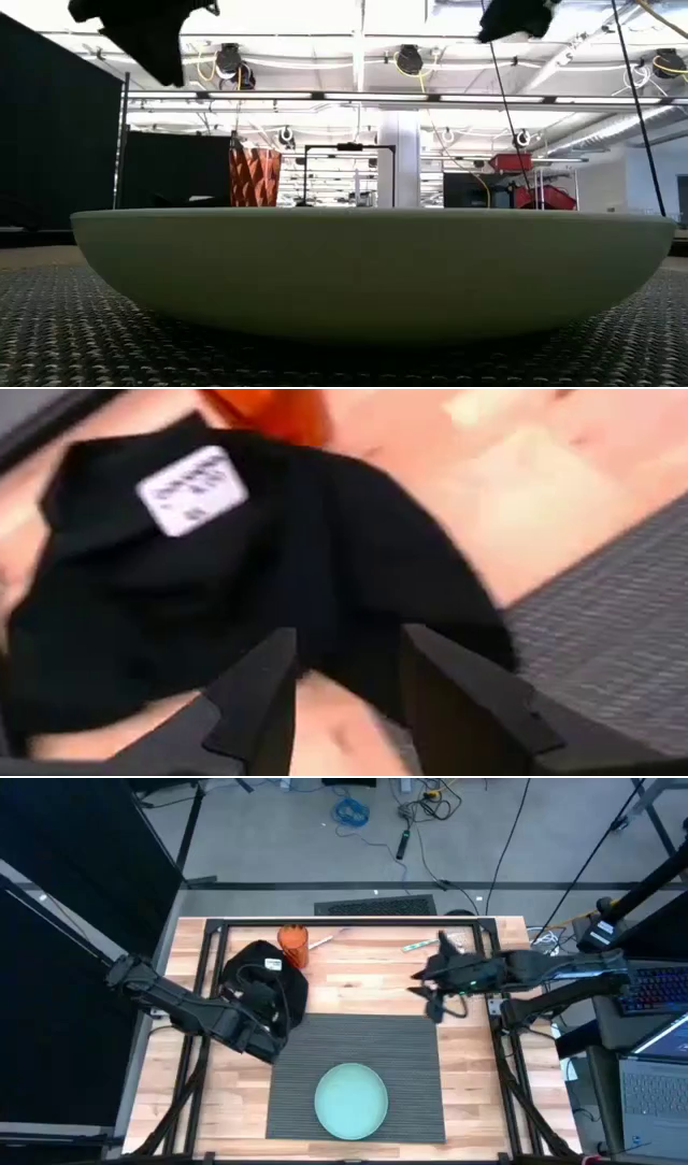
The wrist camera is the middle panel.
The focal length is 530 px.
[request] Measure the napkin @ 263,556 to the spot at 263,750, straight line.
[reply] Roughly 8.7 in in a straight line.
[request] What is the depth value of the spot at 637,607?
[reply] The camera is 11.5 in from the spot at 637,607.
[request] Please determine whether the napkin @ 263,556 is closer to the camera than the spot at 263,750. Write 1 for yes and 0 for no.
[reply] 0
